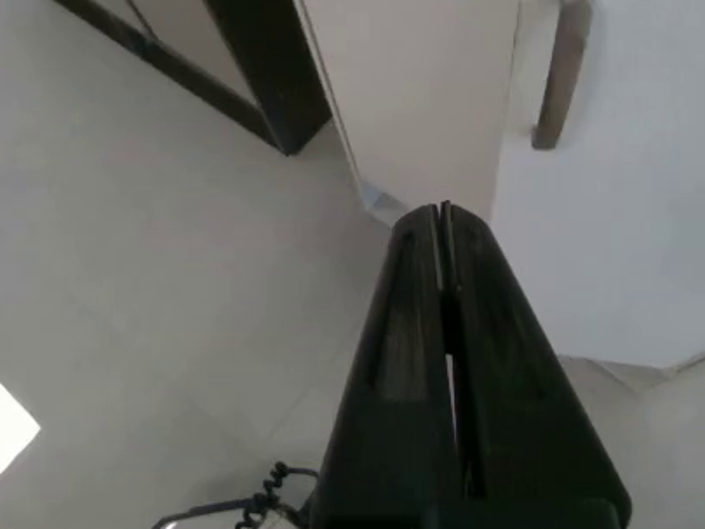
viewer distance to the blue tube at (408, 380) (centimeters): not in the image
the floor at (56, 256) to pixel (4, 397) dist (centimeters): 28.9
